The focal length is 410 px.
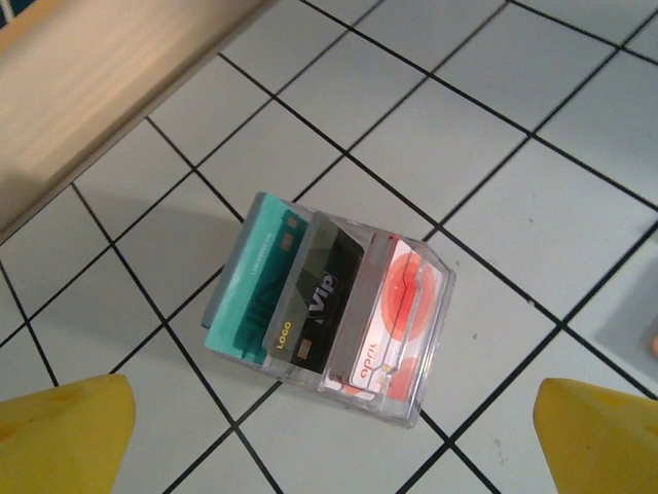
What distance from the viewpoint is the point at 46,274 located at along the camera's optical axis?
37.0 centimetres

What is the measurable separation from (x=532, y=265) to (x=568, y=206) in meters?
0.050

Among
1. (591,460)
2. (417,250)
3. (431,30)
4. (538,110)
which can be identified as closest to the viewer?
(591,460)

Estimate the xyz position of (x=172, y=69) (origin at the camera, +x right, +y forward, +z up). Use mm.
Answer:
(-167, 436, 194)

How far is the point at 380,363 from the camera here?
22.7 cm

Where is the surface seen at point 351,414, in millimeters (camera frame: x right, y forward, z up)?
(15, 261, -106)

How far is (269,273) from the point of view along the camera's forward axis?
0.247 metres

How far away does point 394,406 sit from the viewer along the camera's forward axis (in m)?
0.229

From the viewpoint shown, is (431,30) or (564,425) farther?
(431,30)

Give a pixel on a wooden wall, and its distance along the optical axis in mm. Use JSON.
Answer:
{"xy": [93, 93], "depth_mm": 401}

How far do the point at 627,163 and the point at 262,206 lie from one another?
247 millimetres

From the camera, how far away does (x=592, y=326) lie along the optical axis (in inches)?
9.62

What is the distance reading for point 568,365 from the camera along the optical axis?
0.788 feet

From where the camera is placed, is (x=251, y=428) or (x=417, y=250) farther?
(x=251, y=428)

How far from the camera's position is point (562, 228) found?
270mm

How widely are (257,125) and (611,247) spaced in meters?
0.292

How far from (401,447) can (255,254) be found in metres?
0.146

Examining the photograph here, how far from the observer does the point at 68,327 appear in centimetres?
34.2
